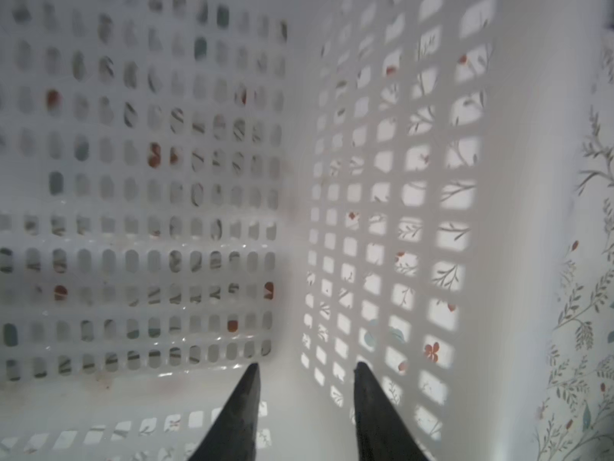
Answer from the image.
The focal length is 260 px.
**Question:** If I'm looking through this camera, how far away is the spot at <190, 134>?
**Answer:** Its depth is about 12.6cm.

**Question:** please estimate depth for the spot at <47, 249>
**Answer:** That's 11.7cm.

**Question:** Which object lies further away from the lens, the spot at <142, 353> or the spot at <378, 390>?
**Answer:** the spot at <142, 353>

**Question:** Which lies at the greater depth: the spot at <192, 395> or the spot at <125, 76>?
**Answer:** Farther: the spot at <192, 395>

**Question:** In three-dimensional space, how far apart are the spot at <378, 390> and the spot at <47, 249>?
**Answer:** The distance is about 14.9cm.

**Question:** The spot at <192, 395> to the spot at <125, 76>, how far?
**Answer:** It's about 15.5cm.

